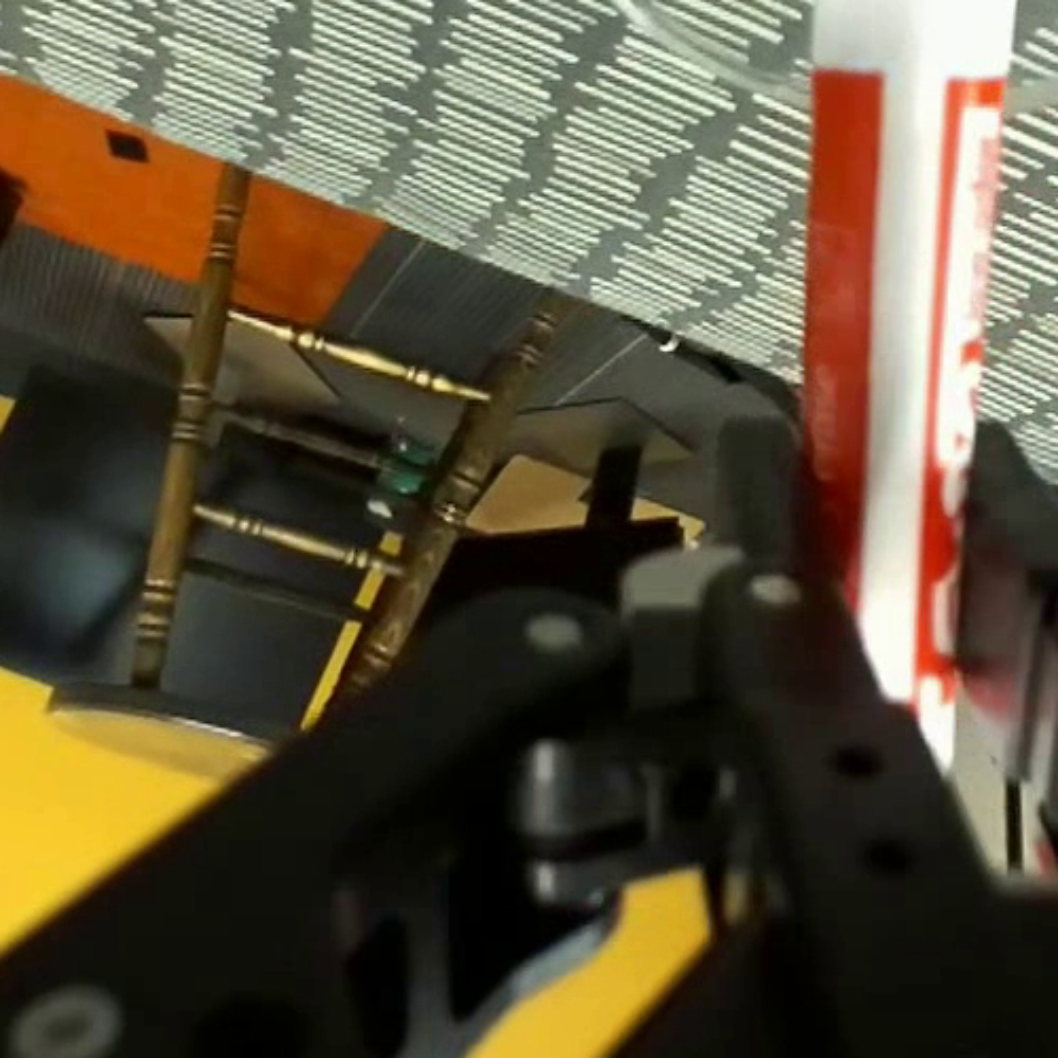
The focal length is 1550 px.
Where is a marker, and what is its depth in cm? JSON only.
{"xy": [906, 223], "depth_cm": 13.8}
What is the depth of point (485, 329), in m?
1.82
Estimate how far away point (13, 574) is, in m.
2.04
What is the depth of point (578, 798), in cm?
12.0
